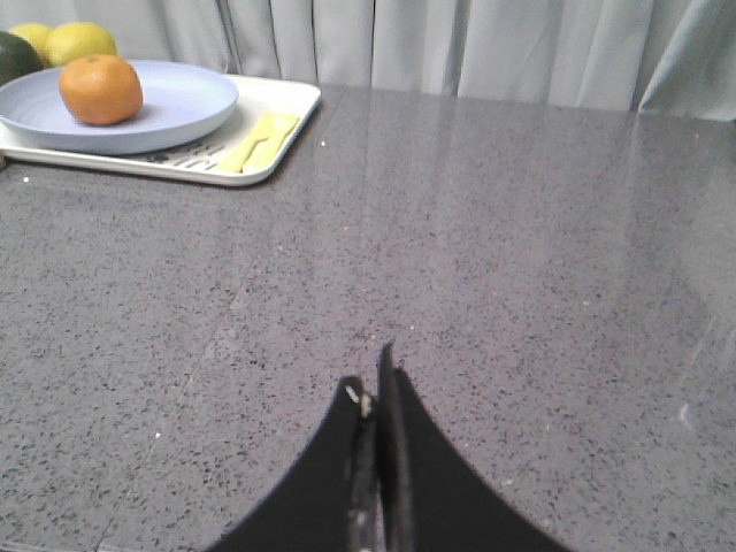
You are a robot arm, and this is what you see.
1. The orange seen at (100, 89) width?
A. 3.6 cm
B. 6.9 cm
B. 6.9 cm
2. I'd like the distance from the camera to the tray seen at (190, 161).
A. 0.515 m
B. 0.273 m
A. 0.515 m
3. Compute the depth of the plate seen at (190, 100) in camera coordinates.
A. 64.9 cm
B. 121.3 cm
A. 64.9 cm
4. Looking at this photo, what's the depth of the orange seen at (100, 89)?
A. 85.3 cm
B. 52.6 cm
B. 52.6 cm
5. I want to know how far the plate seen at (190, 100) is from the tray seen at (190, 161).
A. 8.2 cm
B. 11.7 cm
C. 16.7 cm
C. 16.7 cm
